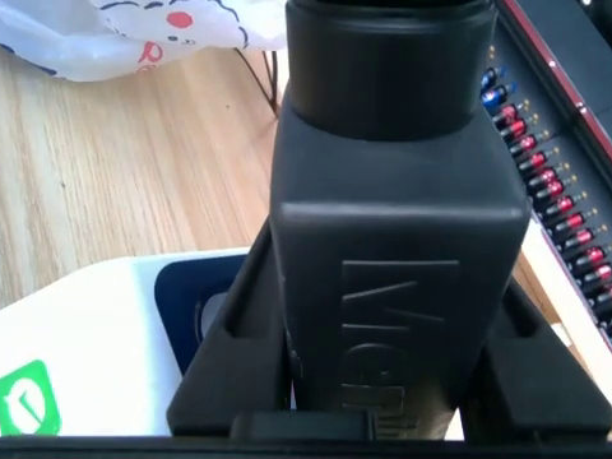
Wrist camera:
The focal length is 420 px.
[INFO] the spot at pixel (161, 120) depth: 10 inches.
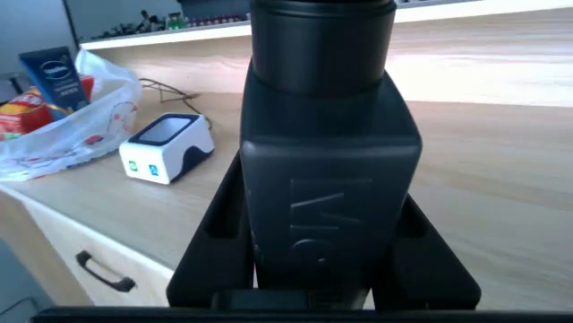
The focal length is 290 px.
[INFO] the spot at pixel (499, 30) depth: 17 inches.
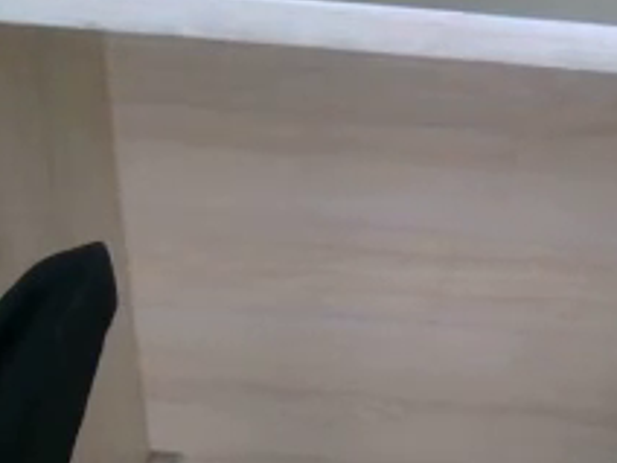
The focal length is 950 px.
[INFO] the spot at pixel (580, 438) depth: 41 inches.
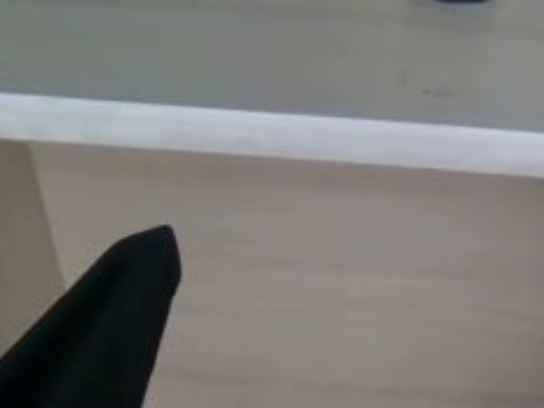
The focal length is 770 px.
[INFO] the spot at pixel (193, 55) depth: 13 inches.
